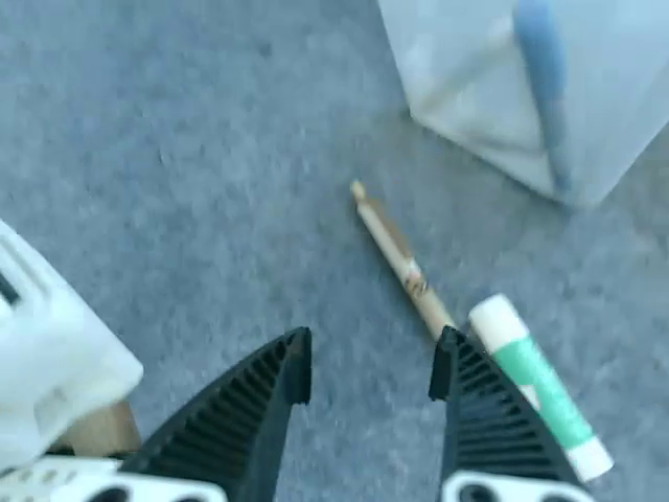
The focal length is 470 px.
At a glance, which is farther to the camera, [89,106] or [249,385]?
[89,106]

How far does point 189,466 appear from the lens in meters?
0.08

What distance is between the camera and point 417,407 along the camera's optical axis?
8.21 inches

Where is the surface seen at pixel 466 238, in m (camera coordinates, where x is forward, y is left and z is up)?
(0.255, -0.065, 0.007)

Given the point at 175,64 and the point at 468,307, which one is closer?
the point at 468,307

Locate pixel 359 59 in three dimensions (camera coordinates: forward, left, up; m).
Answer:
(0.328, -0.008, 0.134)

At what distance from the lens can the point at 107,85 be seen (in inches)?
11.78

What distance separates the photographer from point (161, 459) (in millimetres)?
81

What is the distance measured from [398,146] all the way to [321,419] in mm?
165

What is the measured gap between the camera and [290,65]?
320 millimetres

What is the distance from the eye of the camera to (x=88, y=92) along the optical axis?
0.967 ft

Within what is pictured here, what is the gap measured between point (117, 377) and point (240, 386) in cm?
10.4

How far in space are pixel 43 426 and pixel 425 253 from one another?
18.2 cm

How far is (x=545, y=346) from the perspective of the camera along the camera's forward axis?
0.23m

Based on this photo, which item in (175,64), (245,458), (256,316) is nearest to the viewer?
(245,458)

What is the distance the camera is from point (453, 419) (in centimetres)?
9.2

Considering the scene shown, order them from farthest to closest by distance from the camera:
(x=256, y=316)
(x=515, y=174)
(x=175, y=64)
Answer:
(x=175, y=64), (x=515, y=174), (x=256, y=316)

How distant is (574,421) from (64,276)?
0.788ft

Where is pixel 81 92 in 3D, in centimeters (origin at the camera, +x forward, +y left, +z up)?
(29.4, 16.6, 9.9)

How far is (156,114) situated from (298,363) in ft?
0.75

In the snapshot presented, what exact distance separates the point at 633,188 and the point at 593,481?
172mm

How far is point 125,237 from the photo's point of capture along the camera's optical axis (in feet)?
0.80

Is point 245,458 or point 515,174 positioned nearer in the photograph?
point 245,458
